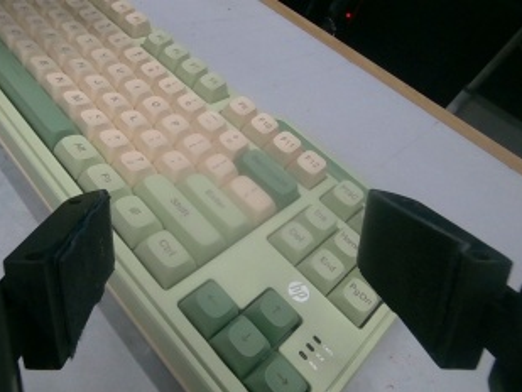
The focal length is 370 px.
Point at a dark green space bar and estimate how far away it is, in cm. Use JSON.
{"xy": [9, 76], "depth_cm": 20.4}
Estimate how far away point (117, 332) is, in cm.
15.6
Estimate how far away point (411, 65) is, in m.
1.57
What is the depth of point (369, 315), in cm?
16.5
